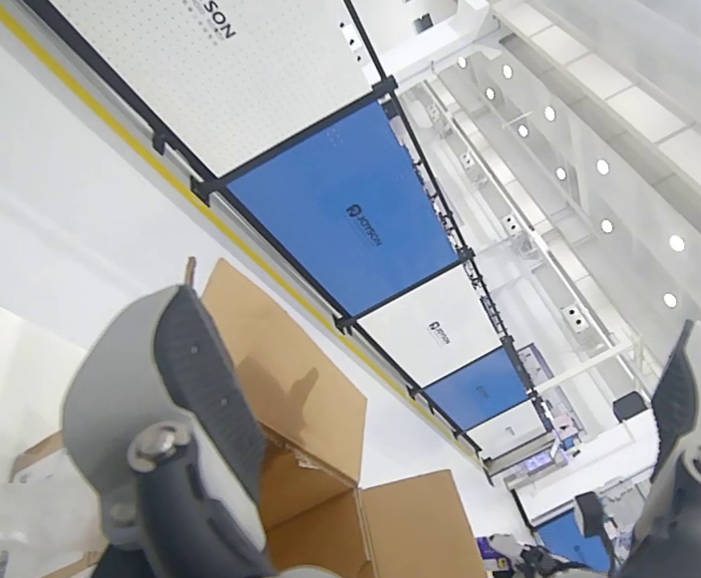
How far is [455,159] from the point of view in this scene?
26.486 feet

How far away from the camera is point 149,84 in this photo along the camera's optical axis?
7.415 feet

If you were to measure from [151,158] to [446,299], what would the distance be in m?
2.27

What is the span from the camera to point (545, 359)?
7.11 m

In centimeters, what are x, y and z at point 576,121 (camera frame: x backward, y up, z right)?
(-704.8, 267.5, 353.3)

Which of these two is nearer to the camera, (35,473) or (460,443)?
(35,473)

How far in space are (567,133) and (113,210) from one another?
7.46 meters

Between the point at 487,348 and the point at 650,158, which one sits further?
the point at 650,158

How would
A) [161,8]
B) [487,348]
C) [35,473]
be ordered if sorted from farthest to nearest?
1. [487,348]
2. [161,8]
3. [35,473]

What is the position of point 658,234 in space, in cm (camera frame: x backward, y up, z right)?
(-630.3, 81.3, 447.2)

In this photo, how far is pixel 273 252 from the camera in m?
3.15

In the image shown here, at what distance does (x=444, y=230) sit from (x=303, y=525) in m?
2.80

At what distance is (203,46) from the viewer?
2.19 metres

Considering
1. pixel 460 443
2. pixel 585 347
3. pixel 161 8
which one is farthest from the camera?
pixel 585 347

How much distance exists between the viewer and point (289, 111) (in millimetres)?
2451

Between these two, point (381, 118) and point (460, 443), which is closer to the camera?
point (381, 118)

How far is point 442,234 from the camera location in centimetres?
323.6

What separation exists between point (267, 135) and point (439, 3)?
7.11 m

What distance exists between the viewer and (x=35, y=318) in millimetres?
1346

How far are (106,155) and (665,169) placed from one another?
6451 millimetres

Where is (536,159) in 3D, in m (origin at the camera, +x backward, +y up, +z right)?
(-8.187, 2.344, 3.330)

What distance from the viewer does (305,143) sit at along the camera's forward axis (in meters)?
2.58

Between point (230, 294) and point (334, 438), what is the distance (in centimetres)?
21.8
